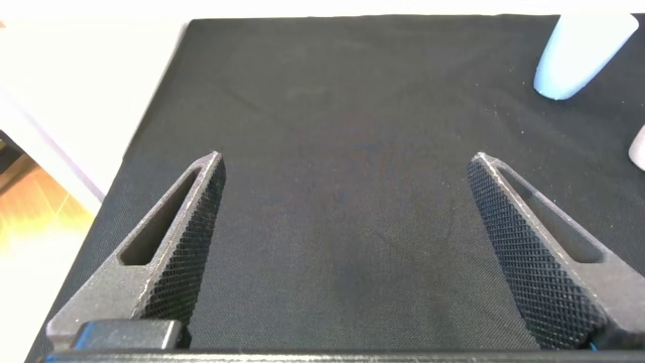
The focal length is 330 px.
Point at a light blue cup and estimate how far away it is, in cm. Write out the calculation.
Position in the image: (578, 55)
Opposite edges: (555, 27), (602, 68)
Apparent size = sqrt((602 - 555)^2 + (68 - 27)^2) = 62 px
Actual size ≈ 7.6 cm
Depth = focal length * actual size / apparent size = 330 * 7.6 / 62 = 40.5 cm
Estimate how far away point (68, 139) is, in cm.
37.8
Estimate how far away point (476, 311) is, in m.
0.295
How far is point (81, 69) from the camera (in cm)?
38.4
